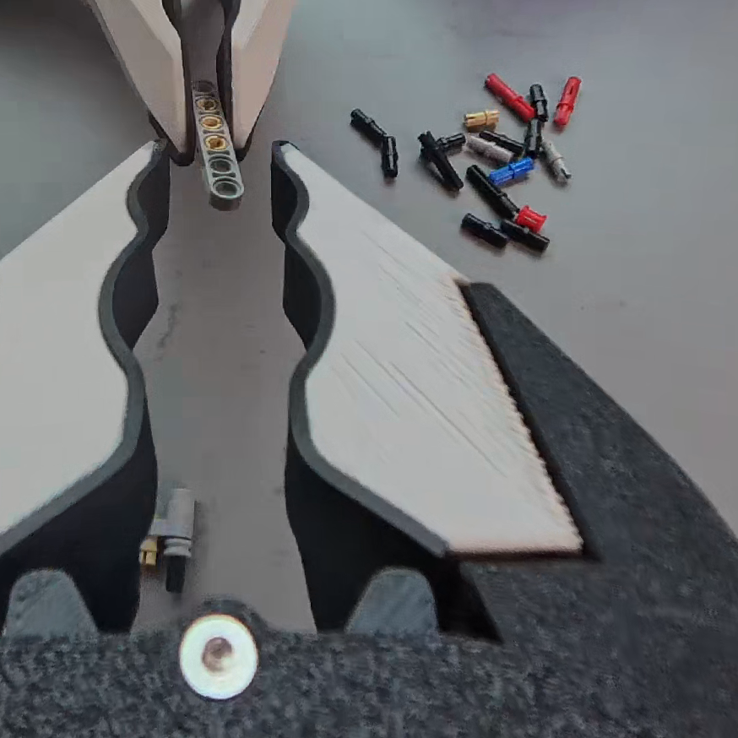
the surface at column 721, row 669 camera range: 0.069 metres
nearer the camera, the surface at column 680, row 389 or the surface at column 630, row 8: the surface at column 680, row 389
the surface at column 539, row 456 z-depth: 0.081 metres
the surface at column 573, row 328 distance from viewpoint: 0.230 metres
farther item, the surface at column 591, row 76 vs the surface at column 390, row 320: the surface at column 591, row 76
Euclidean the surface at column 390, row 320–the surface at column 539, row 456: 0.024 metres
